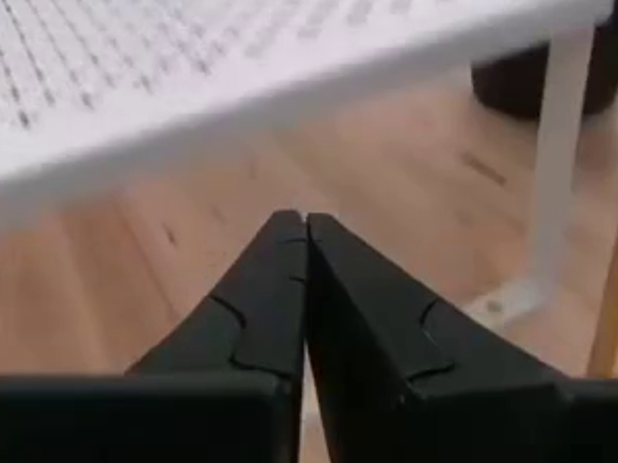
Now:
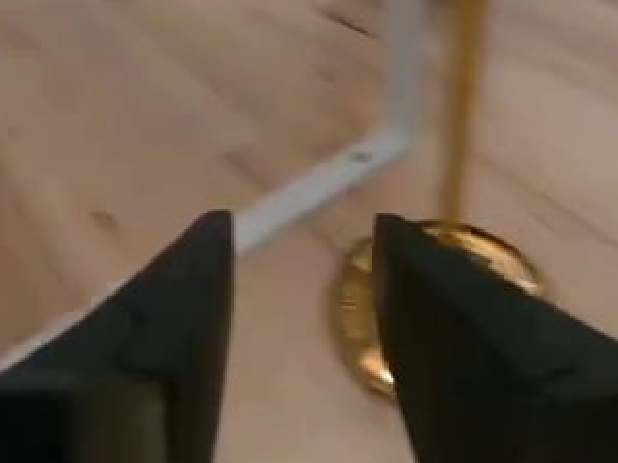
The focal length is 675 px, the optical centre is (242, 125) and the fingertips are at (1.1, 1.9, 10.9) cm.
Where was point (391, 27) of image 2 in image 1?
[537, 186]
